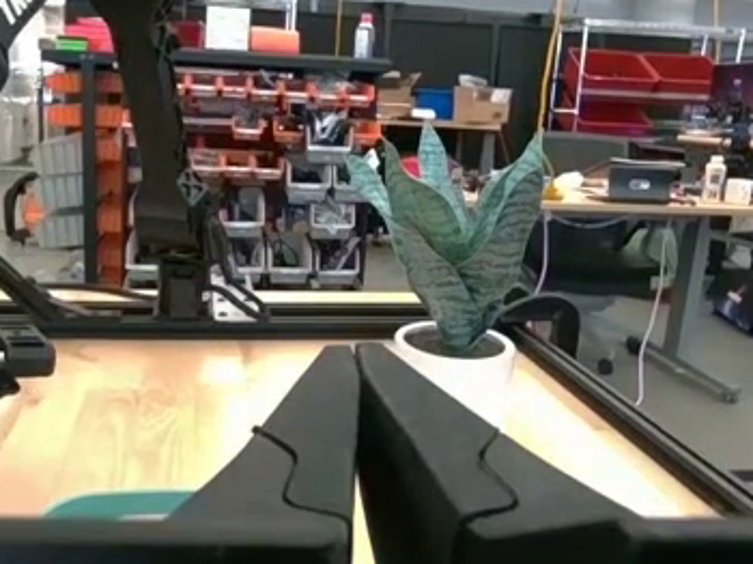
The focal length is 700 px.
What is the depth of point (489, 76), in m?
4.76
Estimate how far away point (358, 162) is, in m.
0.58
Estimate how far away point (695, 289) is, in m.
2.94
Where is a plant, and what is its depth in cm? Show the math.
Location: (459, 240)
Edge pixels: (400, 260), (543, 179)
Size in pixels = sqrt((543 - 400)**2 + (260 - 179)**2) = 164 px
Real size ~ 11.4 cm
Distance from the camera = focal length * real size / size in pixels = 700 * 11.4 / 164 = 48.7 cm
